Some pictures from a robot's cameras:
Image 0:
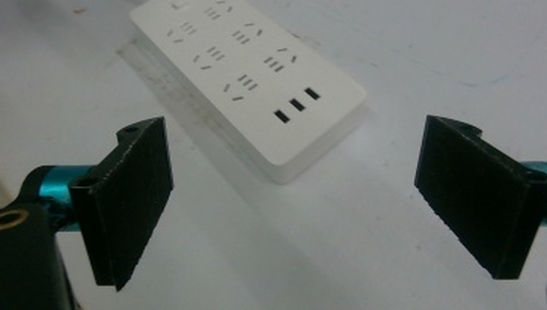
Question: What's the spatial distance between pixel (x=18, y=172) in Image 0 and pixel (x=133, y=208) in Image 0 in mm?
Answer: 237

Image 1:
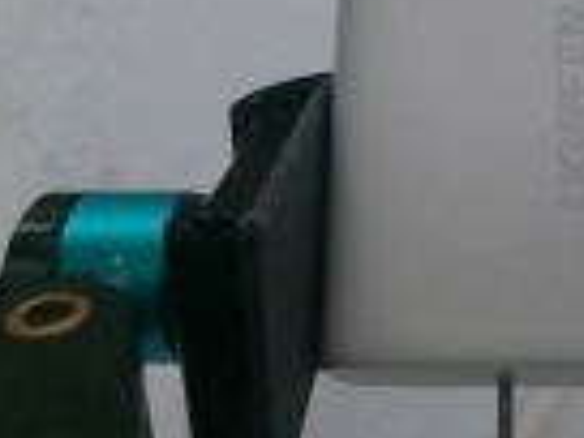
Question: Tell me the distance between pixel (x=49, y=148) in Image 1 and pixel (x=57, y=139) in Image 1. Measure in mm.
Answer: 4

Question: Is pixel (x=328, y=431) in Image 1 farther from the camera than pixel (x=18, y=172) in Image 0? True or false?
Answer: False

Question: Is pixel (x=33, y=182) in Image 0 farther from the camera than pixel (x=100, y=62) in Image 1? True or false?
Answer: False

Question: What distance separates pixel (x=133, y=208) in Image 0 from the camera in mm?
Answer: 85

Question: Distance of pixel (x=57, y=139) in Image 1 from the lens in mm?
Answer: 274

